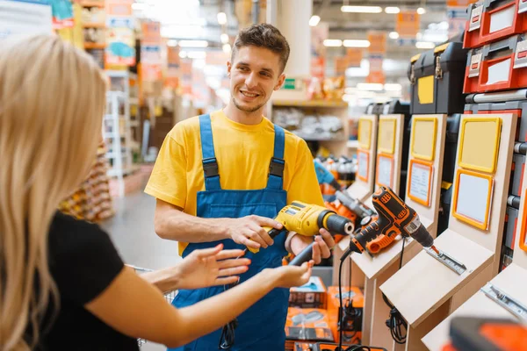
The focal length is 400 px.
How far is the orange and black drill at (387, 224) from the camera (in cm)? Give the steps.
Edges: (346, 250), (439, 251)
True size ≈ 38.3 cm
Size in pixels = √((439 − 346)² + (251 − 250)²) = 93 px
Distance = focal length × true size / size in pixels = 400 × 38.3 / 93 = 164.7 cm
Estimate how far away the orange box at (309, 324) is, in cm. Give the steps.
Edges: (285, 330), (331, 330)
True size ≈ 32.2 cm
Size in pixels = 331 − 285 = 46 px
Distance = focal length × true size / size in pixels = 400 × 32.2 / 46 = 280.0 cm
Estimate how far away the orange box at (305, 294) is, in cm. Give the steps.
Edges: (289, 292), (326, 292)
True size ≈ 28.0 cm
Size in pixels = 326 − 289 = 37 px
Distance = focal length × true size / size in pixels = 400 × 28.0 / 37 = 302.7 cm
